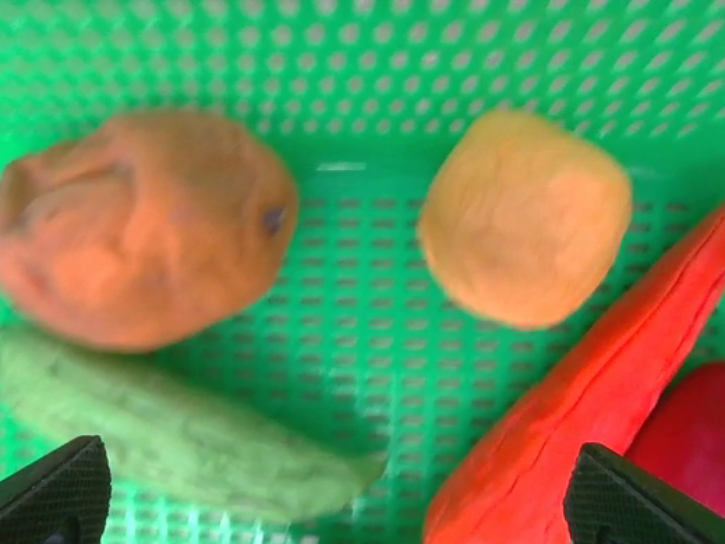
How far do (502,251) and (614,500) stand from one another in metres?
0.067

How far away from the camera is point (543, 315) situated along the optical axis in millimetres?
143

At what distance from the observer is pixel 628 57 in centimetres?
12.8

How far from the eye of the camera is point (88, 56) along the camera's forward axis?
0.128 metres

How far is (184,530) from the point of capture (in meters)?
0.195

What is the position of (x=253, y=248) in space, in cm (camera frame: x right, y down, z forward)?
(-2.8, -0.6, 14.0)

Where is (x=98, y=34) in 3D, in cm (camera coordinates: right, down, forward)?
(-5.9, -5.3, 11.9)

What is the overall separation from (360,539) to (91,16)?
0.176m

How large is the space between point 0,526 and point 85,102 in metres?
0.121

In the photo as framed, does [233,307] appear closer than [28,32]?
No

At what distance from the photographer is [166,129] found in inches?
5.36

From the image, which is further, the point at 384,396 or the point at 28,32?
the point at 384,396

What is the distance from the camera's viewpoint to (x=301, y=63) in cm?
13.2

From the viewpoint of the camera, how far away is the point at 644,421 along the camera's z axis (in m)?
0.164

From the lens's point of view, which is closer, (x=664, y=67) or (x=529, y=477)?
(x=664, y=67)

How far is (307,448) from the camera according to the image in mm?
166

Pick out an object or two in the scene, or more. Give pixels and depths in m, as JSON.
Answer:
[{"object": "red apple", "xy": [720, 435], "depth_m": 0.154}, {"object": "brown potato", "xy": [134, 223], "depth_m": 0.124}, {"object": "orange pepper", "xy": [526, 218], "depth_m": 0.132}, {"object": "green cucumber", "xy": [170, 435], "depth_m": 0.155}, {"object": "red chili", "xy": [603, 399], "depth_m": 0.159}]

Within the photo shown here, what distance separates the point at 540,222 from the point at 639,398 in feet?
0.216
